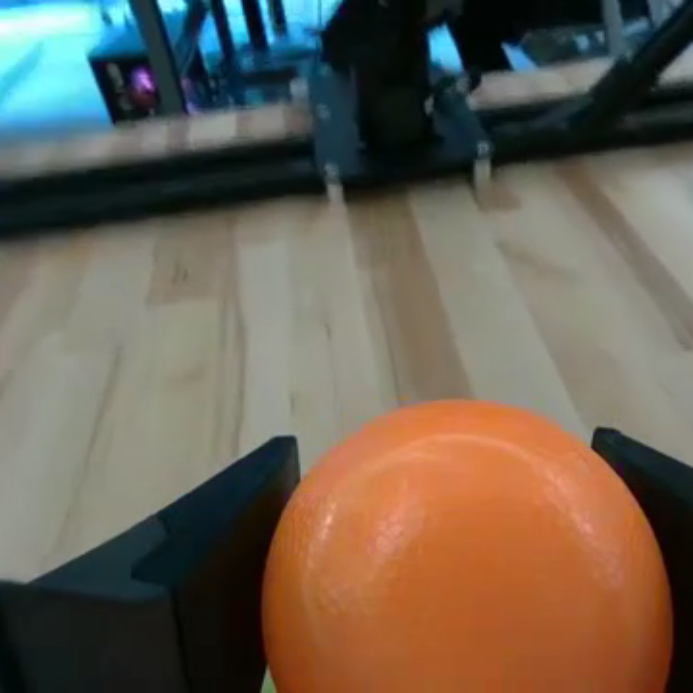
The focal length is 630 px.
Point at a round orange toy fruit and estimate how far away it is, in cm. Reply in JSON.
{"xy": [468, 580], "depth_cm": 6.8}
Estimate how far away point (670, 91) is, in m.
0.50
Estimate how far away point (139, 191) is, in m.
0.46
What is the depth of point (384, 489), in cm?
7.4
